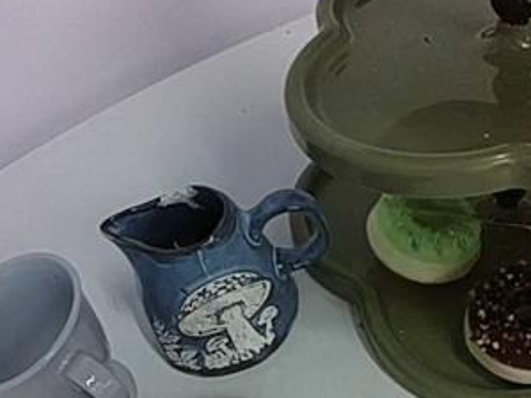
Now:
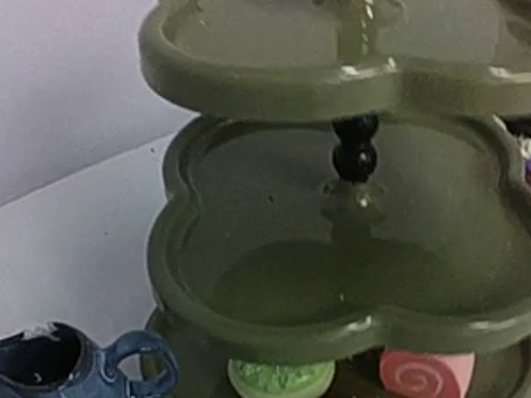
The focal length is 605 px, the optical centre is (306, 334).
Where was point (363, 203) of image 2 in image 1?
[523, 45]
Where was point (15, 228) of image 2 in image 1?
[147, 113]
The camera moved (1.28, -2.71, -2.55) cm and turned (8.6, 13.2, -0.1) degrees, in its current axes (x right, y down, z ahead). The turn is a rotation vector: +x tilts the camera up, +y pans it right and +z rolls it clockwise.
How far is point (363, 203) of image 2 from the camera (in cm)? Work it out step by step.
Match in image 1: (523, 45)
Lens distortion: too large to triangulate
Estimated depth ≈ 32.3 cm
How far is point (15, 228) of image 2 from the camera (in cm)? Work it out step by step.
Match in image 1: (147, 113)
Lens distortion: too large to triangulate
Estimated depth ≈ 53.0 cm
